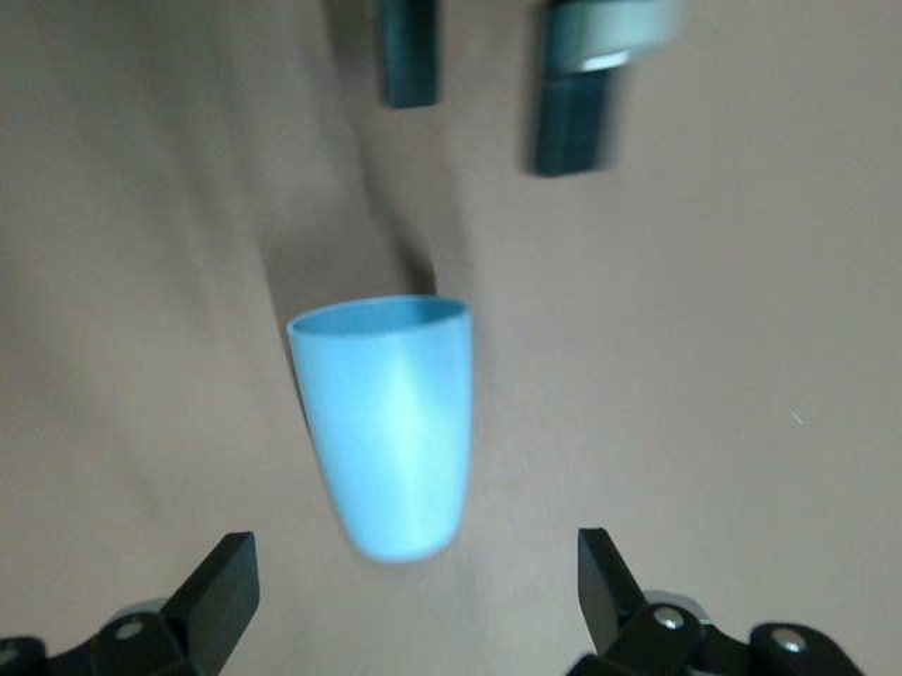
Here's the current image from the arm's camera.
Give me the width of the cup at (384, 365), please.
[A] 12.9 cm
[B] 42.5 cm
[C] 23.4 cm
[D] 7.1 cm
D
